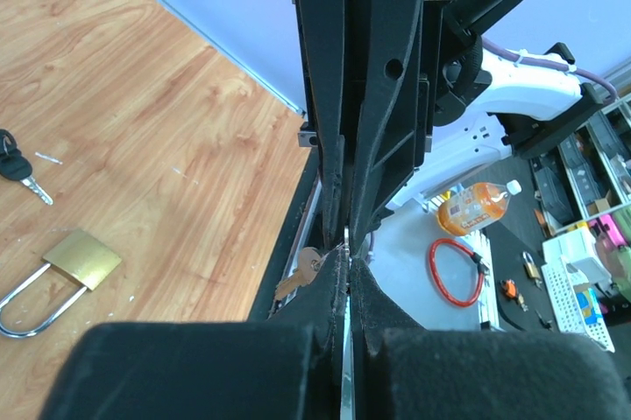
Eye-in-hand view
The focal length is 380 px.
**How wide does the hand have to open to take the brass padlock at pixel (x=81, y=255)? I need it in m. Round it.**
Looks like 0.05 m.

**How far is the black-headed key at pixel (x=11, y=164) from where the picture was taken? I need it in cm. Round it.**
Its depth is about 39 cm.

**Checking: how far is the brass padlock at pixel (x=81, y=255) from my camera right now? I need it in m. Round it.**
The depth is 0.39 m.

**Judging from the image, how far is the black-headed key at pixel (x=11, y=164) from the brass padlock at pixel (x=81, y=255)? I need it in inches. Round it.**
~5 in

